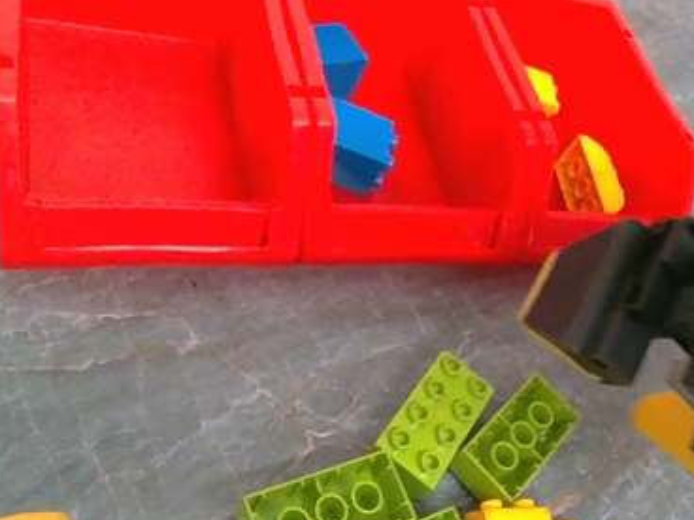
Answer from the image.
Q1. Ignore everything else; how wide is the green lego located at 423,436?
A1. 3.0 centimeters

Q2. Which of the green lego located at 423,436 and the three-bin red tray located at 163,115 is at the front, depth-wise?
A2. The green lego

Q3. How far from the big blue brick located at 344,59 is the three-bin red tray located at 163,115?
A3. 10.4 centimeters

